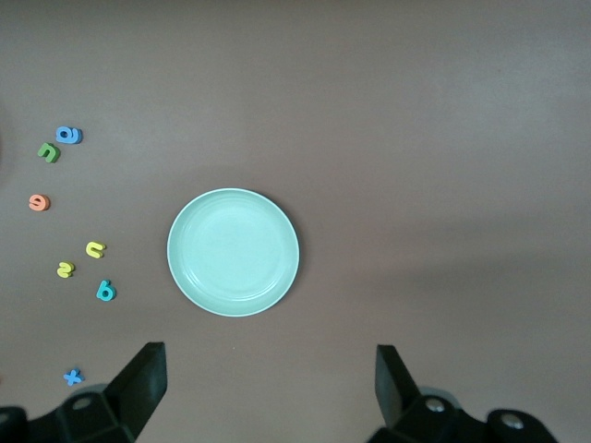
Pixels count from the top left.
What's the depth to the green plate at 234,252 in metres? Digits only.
0.56
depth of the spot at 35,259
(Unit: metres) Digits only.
0.57
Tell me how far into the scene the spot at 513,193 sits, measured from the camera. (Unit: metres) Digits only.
0.54
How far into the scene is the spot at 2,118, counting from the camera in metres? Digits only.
0.54
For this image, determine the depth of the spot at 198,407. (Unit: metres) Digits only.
0.61
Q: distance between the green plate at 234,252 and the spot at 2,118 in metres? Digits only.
0.41
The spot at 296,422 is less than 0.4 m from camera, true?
nope
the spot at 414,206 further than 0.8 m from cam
nope
